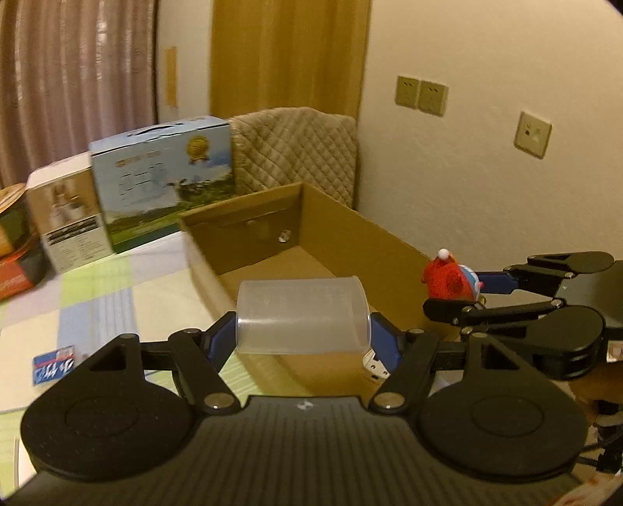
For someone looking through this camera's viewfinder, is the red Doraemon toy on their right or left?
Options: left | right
right
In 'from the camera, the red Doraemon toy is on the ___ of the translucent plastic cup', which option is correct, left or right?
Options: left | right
right
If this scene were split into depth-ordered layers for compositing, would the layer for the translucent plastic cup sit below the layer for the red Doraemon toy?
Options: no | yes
no
